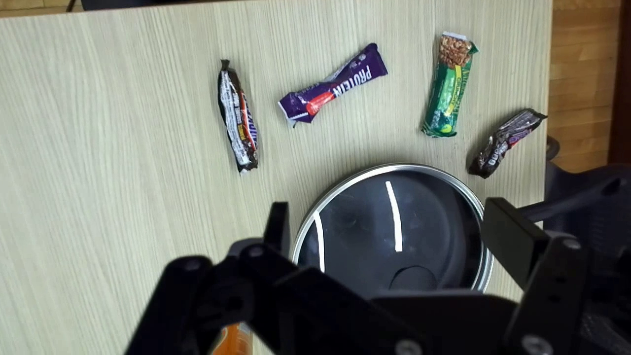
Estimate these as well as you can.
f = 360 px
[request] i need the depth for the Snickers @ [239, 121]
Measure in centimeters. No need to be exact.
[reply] roughly 44 centimeters
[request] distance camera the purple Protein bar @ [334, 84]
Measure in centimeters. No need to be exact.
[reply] roughly 44 centimeters
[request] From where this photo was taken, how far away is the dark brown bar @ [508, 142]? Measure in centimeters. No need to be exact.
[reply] roughly 52 centimeters
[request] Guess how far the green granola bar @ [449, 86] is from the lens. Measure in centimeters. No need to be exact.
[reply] roughly 47 centimeters
